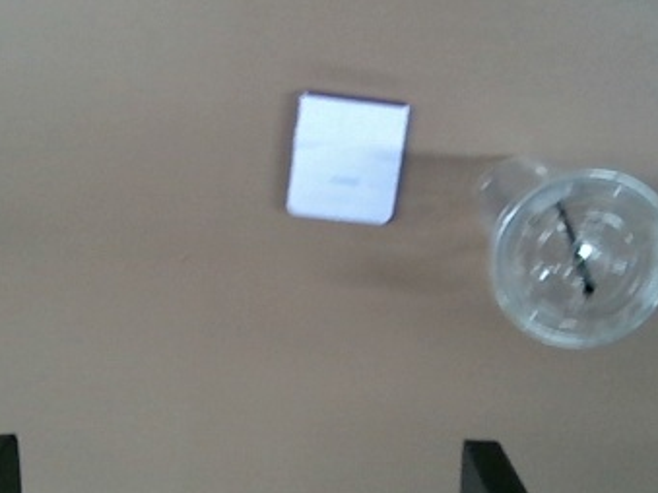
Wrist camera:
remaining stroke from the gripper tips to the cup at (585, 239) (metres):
0.24
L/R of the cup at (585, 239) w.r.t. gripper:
right
